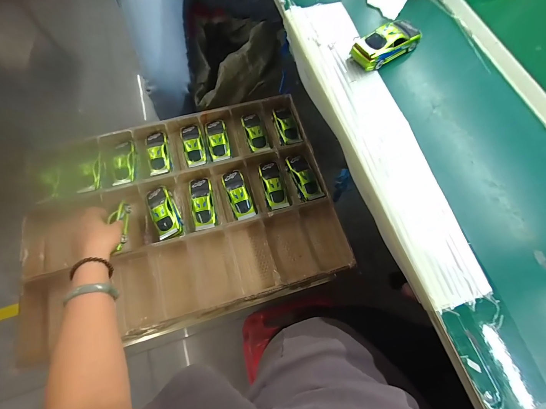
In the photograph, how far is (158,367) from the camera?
948 mm

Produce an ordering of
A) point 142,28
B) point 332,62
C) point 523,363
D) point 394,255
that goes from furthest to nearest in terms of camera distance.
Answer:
1. point 142,28
2. point 523,363
3. point 332,62
4. point 394,255

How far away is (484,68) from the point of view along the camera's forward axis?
0.440 m

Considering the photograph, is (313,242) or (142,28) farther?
(142,28)

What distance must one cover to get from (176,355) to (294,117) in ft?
3.337

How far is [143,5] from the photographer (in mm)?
722

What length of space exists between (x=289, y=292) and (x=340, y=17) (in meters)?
0.547

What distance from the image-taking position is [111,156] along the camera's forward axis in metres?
0.597

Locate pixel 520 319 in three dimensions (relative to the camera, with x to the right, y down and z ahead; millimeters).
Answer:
(506, 236, 520)

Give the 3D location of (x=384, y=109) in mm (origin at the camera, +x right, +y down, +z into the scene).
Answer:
(174, -148, 395)

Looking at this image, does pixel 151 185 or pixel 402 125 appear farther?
pixel 151 185

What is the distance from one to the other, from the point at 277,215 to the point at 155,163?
31.8 centimetres

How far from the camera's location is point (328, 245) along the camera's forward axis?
1.879 feet

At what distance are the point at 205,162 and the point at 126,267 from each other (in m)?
0.286

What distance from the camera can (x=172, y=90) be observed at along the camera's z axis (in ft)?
2.541

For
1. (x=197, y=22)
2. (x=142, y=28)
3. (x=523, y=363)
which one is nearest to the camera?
(x=523, y=363)

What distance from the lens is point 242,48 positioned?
31.08 inches

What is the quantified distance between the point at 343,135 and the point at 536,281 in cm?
46.2

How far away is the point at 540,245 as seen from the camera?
445mm

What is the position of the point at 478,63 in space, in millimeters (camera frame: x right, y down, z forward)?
(366, -252, 452)

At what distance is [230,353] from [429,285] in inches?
27.51

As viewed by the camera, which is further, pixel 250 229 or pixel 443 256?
pixel 250 229

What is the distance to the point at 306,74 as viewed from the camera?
18.09 inches
